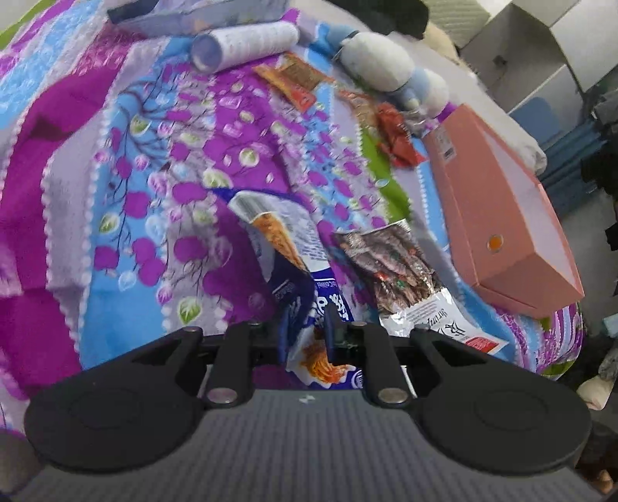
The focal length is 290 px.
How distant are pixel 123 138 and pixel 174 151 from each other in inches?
1.93

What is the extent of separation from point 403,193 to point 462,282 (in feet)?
0.442

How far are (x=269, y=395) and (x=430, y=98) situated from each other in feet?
1.815

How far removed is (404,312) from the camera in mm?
244

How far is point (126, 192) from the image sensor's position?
186mm

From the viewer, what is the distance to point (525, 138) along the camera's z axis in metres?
0.938

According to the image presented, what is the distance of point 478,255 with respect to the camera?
1.058ft

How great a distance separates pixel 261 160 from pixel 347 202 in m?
0.102

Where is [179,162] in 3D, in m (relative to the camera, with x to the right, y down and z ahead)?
(-0.108, -0.067, 0.220)

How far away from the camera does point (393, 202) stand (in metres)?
0.342

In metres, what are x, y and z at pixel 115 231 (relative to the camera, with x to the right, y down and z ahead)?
(-0.134, -0.007, 0.169)

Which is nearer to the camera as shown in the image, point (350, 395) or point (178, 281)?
point (350, 395)

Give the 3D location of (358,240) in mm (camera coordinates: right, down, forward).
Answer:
(46, -2, 267)

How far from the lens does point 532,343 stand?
1.280 ft

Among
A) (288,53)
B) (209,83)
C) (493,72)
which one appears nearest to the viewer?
(209,83)

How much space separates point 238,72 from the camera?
32.7 centimetres

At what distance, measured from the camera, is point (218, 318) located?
0.603 feet

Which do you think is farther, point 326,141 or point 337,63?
point 337,63

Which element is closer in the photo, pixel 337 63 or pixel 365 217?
pixel 365 217

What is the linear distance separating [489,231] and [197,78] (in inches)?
15.93

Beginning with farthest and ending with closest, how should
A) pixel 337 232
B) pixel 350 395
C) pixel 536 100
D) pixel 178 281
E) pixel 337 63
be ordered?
pixel 536 100, pixel 337 63, pixel 337 232, pixel 178 281, pixel 350 395

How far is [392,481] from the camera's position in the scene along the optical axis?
0.114ft

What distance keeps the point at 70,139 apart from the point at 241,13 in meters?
0.284
